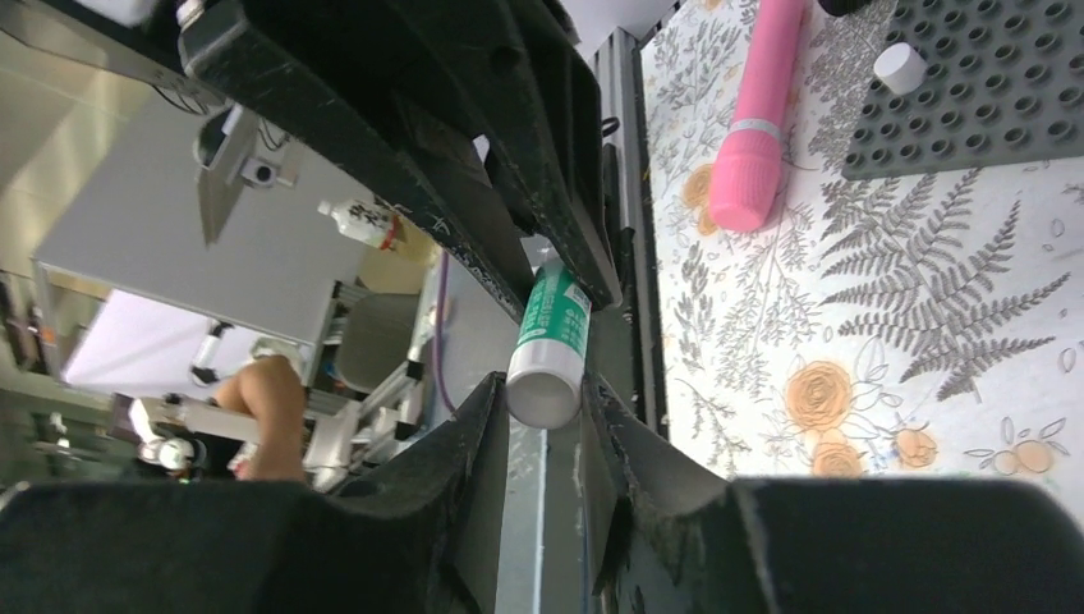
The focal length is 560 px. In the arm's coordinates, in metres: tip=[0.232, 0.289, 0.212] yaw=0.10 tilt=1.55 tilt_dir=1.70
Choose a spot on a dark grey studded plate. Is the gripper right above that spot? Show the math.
Dark grey studded plate: at (991, 114)
Going straight down, the gripper lands at: (928, 518)
Offset right in the picture ~ 0.106 m
Offset up in the picture ~ 0.161 m
Picture right, in the arm's axes = (cos(yaw), sin(yaw)) = (cos(0.10), sin(0.10)) = (0.995, 0.100)
Picture up, in the arm's axes = (-sin(yaw), cos(yaw)) = (-0.100, 0.995)
Move = offset right * picture right + offset up * picture up = 0.106 * (0.995, 0.100) + 0.161 * (-0.100, 0.995) = (0.089, 0.171) m
Goal = tip + move = (0.232, 0.289) + (0.089, 0.171) = (0.321, 0.460) m
Length of the move = sqrt(0.089**2 + 0.171**2) = 0.193 m
Lined up (within 0.02 m)? 0.193 >= 0.02, so no
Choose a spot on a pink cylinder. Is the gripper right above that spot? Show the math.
Pink cylinder: at (747, 169)
Going straight down, the gripper lands at: (928, 518)
Offset right in the picture ~ -0.005 m
Offset up in the picture ~ 0.219 m
Picture right, in the arm's axes = (cos(yaw), sin(yaw)) = (cos(0.10), sin(0.10)) = (0.995, 0.100)
Picture up, in the arm's axes = (-sin(yaw), cos(yaw)) = (-0.100, 0.995)
Move = offset right * picture right + offset up * picture up = -0.005 * (0.995, 0.100) + 0.219 * (-0.100, 0.995) = (-0.027, 0.217) m
Goal = tip + move = (0.232, 0.289) + (-0.027, 0.217) = (0.205, 0.506) m
Length of the move = sqrt((-0.027)**2 + 0.217**2) = 0.219 m
Lined up (within 0.02 m)? 0.219 >= 0.02, so no
